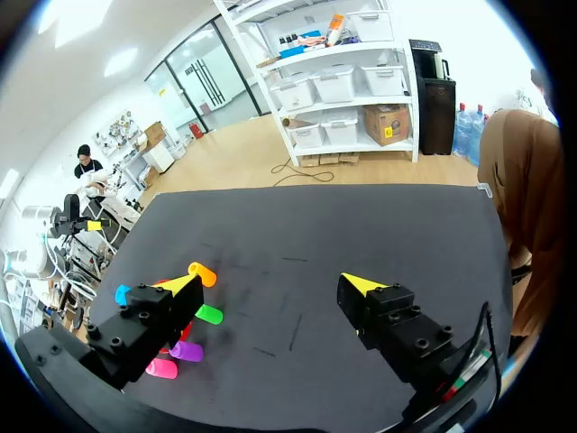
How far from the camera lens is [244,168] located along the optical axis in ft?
7.15

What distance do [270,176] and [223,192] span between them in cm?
135.7

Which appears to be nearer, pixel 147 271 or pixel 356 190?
pixel 356 190

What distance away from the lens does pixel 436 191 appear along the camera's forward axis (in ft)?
0.92

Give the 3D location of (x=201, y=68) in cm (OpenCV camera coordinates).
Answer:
(-160.7, -302.7, 297.1)

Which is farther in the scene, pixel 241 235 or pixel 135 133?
pixel 135 133

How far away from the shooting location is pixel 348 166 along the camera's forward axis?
151.2cm

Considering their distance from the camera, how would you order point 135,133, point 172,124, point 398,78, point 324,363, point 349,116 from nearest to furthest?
point 324,363 → point 398,78 → point 349,116 → point 135,133 → point 172,124

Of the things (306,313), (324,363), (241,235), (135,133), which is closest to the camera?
(324,363)

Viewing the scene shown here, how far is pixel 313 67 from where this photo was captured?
1.32m

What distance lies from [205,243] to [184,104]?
4.78 meters

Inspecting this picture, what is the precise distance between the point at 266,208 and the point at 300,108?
47.54 inches

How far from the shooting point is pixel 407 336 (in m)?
0.04

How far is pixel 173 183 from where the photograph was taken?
286.1 centimetres

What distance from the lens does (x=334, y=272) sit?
27.4 cm

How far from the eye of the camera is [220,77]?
3.11m

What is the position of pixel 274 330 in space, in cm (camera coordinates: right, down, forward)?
(-0.4, 17.9, 24.4)

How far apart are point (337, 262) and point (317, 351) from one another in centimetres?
14.2

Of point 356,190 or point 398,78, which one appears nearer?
point 356,190

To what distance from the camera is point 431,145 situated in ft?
3.73

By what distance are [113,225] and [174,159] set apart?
98.32 inches

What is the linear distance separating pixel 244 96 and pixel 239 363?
4129mm

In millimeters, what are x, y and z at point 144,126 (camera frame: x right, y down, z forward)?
(-3254, -2061, 3515)
